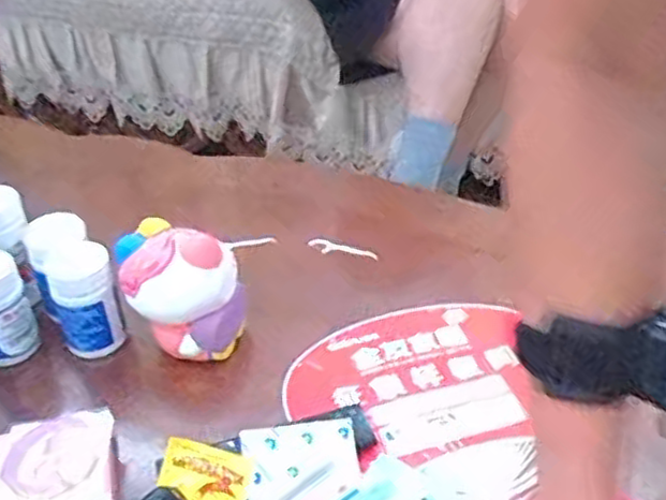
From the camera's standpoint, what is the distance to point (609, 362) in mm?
333

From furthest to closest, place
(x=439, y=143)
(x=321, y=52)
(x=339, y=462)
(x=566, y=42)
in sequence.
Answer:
1. (x=321, y=52)
2. (x=439, y=143)
3. (x=339, y=462)
4. (x=566, y=42)

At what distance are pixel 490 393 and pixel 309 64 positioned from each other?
103.7cm

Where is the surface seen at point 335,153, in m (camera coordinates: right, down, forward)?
(0.004, -0.197, 1.618)

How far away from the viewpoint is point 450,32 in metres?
1.20

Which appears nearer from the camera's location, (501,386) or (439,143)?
(501,386)

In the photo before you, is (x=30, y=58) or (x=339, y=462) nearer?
(x=339, y=462)

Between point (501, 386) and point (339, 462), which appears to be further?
point (501, 386)

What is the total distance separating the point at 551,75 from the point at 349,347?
1.357ft

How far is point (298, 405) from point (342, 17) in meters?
0.99

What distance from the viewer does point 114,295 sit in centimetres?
65.9

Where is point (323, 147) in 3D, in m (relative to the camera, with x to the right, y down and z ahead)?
(-0.020, -0.211, 1.620)

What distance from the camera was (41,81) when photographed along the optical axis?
6.651 feet

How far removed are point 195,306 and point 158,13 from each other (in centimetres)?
123.6

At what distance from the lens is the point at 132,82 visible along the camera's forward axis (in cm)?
179.8

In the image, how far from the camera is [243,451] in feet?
1.82

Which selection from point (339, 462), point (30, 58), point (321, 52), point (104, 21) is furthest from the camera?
point (30, 58)

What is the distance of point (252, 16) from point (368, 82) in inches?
11.17

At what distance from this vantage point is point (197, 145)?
1.79 meters

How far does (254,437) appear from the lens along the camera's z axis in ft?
1.84

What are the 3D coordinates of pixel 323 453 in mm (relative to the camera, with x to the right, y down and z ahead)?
(-7, 147, 570)

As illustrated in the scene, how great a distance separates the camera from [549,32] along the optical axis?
0.29 meters

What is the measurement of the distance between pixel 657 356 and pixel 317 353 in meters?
0.37
